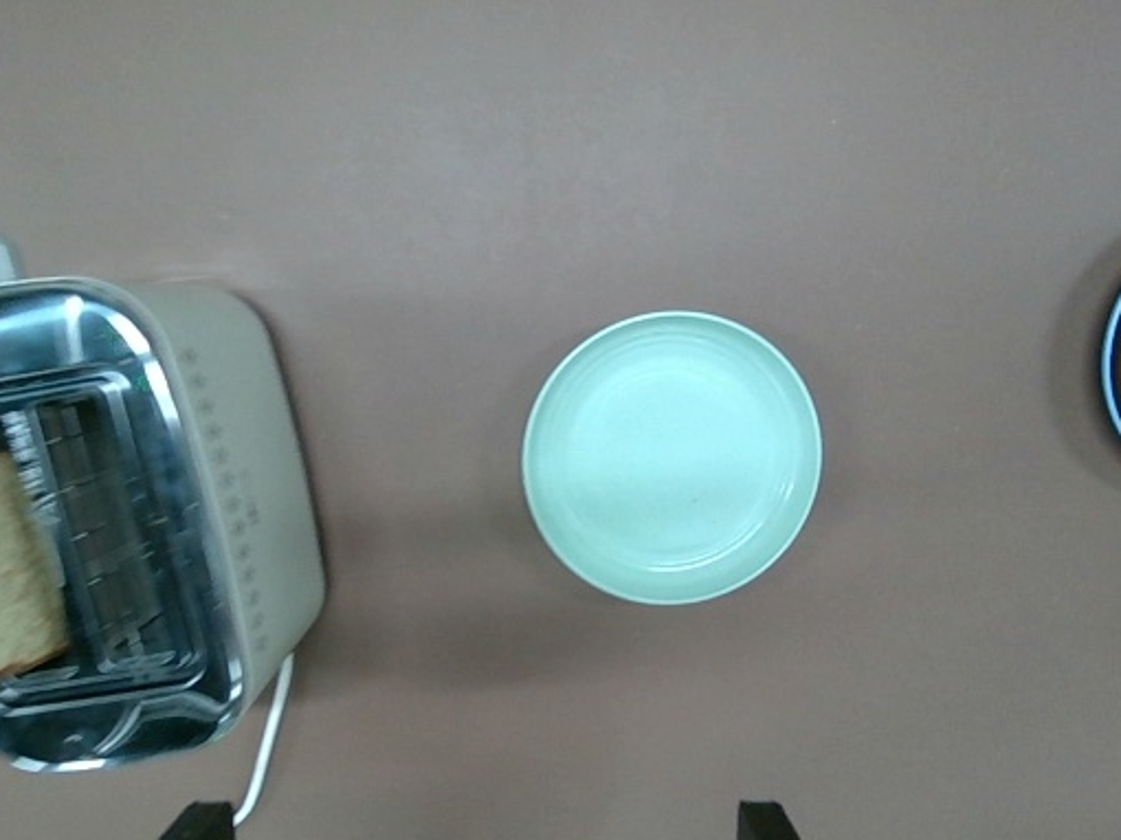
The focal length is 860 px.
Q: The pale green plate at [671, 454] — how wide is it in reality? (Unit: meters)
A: 0.200
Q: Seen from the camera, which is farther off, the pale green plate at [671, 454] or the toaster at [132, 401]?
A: pale green plate
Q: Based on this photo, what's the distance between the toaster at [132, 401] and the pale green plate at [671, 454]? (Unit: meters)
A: 0.337
